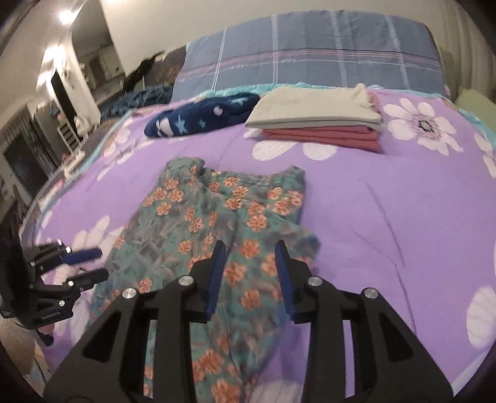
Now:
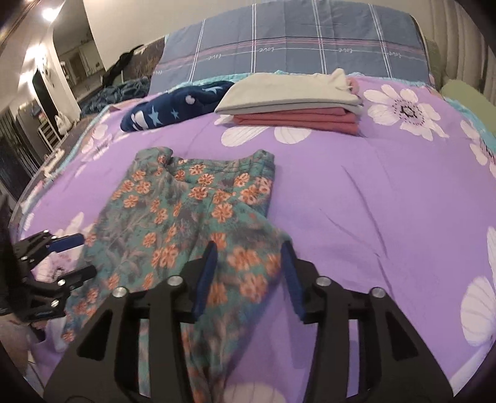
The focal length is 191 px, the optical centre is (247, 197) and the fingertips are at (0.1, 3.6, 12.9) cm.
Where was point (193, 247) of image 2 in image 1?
[230, 254]
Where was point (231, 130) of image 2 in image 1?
[261, 144]
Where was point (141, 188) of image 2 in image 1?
[174, 196]
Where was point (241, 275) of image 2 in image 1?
[274, 280]
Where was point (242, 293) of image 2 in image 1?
[274, 298]
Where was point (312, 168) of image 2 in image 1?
[339, 184]
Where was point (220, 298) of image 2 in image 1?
[255, 302]
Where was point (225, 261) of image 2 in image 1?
[259, 268]
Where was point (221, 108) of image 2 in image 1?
[251, 122]
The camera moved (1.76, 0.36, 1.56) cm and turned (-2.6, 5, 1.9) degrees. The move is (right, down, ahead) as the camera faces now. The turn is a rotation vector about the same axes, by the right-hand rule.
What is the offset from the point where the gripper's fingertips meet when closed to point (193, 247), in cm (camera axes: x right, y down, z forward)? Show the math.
Same point in image 1: (230, 254)
Lens distortion: too large to triangulate
Depth by eye ≈ 15.0 cm
Right of the camera ≈ -4.5 cm
Down from the camera ≈ 4.1 cm
Offset = (right, down, depth) − fingertips = (-4.5, 4.1, 15.0) − (0.1, 3.6, 12.9) = (-4.6, 0.5, 2.1) cm
Between the fingers? no
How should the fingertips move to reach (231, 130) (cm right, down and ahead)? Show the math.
Same point in image 1: (261, 144)
Lens distortion: too large to triangulate
Depth by eye ≈ 28.3 cm
Right of the camera ≈ -2.5 cm
Down from the camera ≈ -10.4 cm
Offset = (right, down, depth) − fingertips = (-2.5, -10.4, 28.3) − (0.1, 3.6, 12.9) = (-2.6, -14.0, 15.4) cm
Between the fingers? no
